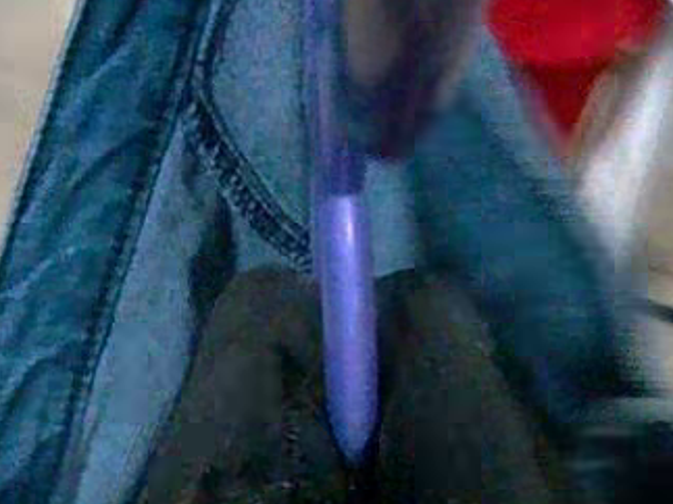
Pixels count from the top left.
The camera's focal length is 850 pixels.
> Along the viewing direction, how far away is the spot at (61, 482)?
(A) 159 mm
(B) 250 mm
(A) 159 mm
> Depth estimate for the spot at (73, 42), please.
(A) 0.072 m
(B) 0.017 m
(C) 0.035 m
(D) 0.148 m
(D) 0.148 m
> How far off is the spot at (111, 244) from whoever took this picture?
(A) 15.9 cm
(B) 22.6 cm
(A) 15.9 cm
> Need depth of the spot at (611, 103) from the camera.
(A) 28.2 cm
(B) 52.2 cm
(B) 52.2 cm
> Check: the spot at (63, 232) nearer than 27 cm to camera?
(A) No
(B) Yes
(B) Yes
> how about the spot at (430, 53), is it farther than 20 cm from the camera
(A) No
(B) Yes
(A) No
